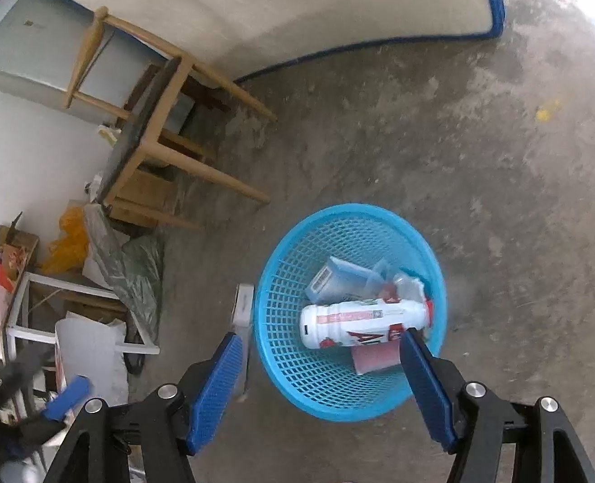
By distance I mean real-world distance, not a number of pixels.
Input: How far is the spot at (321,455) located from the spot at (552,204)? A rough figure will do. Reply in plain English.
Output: Roughly 66 centimeters in a straight line.
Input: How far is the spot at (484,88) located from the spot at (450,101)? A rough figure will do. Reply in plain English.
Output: Roughly 9 centimeters in a straight line.
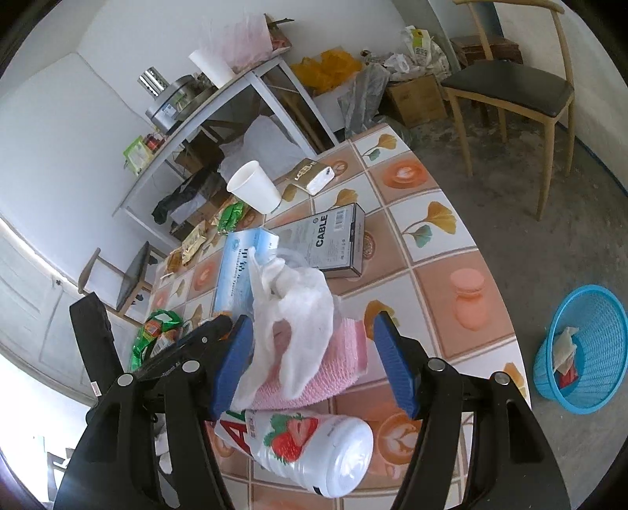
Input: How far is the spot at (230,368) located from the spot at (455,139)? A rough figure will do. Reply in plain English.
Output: Roughly 130 centimeters in a straight line.
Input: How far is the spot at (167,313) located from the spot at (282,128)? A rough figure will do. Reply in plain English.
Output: Roughly 130 centimeters in a straight line.
